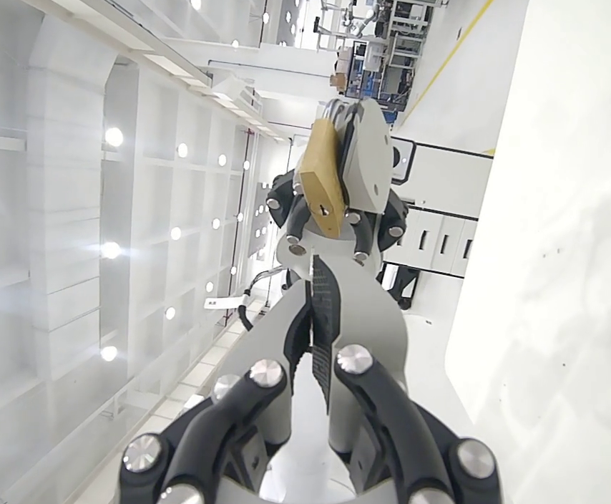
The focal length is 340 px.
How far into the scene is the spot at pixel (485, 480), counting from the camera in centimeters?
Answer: 6.3
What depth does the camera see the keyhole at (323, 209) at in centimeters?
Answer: 16.9
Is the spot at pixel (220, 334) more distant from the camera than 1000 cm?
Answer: No.
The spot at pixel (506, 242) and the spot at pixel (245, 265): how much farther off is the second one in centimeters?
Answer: 583.4
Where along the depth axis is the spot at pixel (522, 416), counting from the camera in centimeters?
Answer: 34.4
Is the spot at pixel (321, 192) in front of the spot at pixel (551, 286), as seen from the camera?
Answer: Yes.
